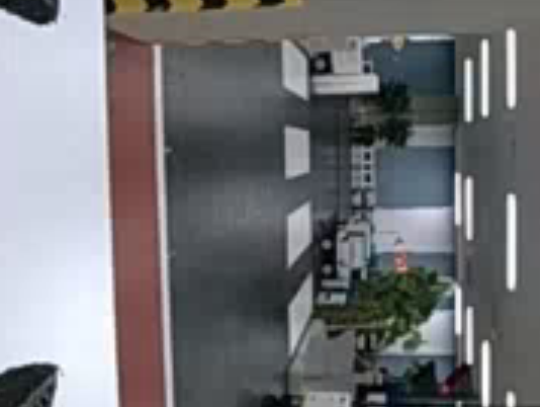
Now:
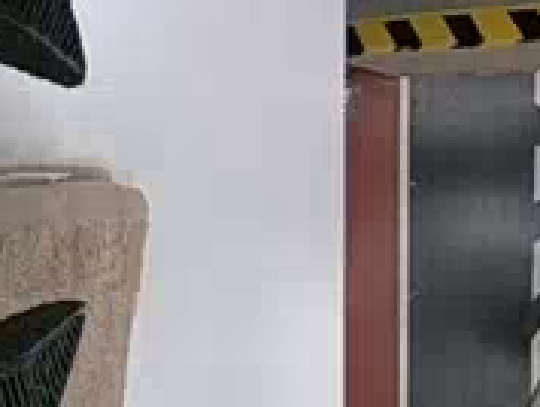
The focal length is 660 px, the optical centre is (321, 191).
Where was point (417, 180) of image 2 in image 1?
[172, 150]
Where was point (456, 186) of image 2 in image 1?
[210, 156]
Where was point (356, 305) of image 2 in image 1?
[117, 261]
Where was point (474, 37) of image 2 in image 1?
[219, 0]
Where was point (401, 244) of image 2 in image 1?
[160, 206]
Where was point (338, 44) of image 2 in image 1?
out of view
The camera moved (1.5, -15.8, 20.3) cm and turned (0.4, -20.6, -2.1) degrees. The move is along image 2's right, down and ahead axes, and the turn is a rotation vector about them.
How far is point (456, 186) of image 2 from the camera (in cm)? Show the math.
In image 1: (210, 156)
Lens distortion: small
With the camera's turn undone = (210, 156) rotated by (-0.4, 20.6, 2.1) degrees = (451, 161)
Parallax in y = 161 − 186 = -25 px
Pixels from centre = 161 − 191 = -30 px
Depth = (focal length × move down − pixels from centre × move ahead) / parallax = (660 × (-15.8) − (-30) × 20.3) / (-25) = (-10428 − (-609)) / (-25) = -9819 / (-25) = 392.8 cm
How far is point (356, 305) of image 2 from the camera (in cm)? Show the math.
In image 1: (117, 261)
Lens distortion: small
With the camera's turn undone = (117, 261) rotated by (-0.4, 20.6, 2.1) degrees = (358, 260)
Parallax in y = 260 − 305 = -45 px
Pixels from centre = 260 − 191 = 69 px
Depth = (focal length × move down − pixels from centre × move ahead) / parallax = (660 × (-15.8) − 69 × 20.3) / (-45) = (-10428 − 1400.7) / (-45) = -11828.7 / (-45) = 262.9 cm
